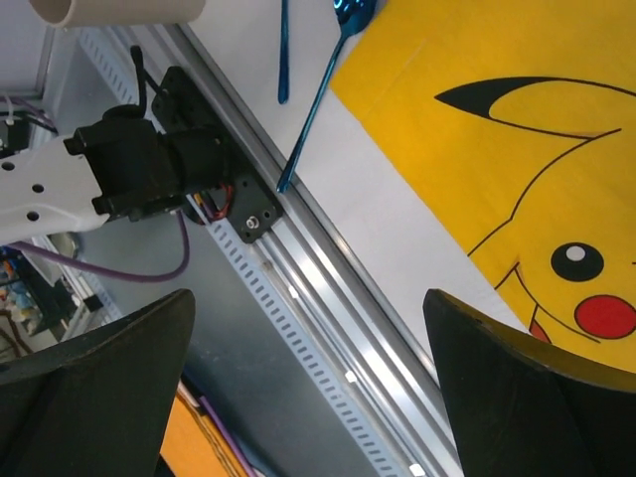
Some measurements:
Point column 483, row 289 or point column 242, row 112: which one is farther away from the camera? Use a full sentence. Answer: Between point column 483, row 289 and point column 242, row 112, the greater distance from the camera belongs to point column 242, row 112.
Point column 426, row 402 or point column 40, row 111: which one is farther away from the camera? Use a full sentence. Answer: Between point column 426, row 402 and point column 40, row 111, the greater distance from the camera belongs to point column 40, row 111.
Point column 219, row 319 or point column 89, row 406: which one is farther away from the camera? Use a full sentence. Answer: Between point column 219, row 319 and point column 89, row 406, the greater distance from the camera belongs to point column 219, row 319.
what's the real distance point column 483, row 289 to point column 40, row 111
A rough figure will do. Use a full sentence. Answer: The real-world distance between point column 483, row 289 and point column 40, row 111 is approximately 0.68 m.
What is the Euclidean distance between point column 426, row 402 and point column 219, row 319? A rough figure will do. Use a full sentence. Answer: The Euclidean distance from point column 426, row 402 to point column 219, row 319 measures 0.29 m.
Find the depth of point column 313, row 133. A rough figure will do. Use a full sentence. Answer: Point column 313, row 133 sits 0.35 m from the camera.
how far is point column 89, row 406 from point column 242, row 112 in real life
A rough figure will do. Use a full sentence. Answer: The distance separating point column 242, row 112 and point column 89, row 406 is roughly 0.35 m.
